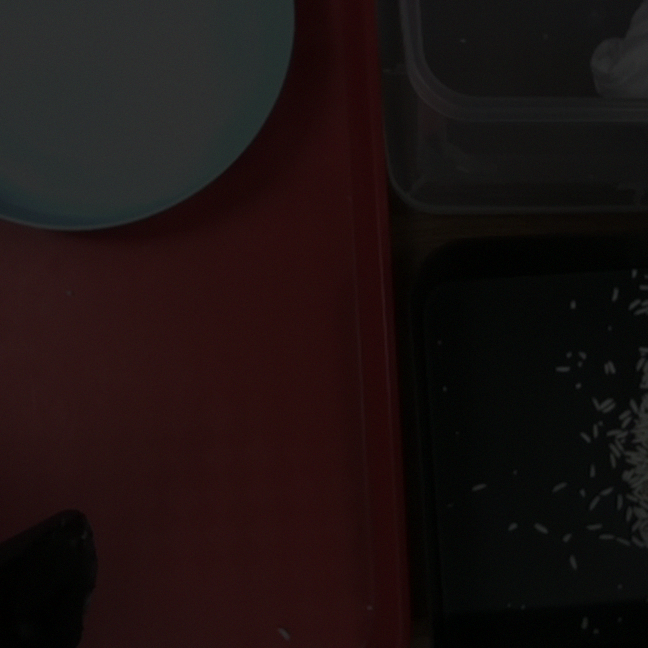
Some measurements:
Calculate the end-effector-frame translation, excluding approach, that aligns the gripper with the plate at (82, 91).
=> Left 13.8 centimeters; up 5.7 centimeters
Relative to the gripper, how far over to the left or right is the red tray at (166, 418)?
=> Left 9.3 centimeters
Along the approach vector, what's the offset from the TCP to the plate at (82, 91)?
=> About 22.0 centimeters
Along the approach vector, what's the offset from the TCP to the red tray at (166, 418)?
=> About 14.5 centimeters
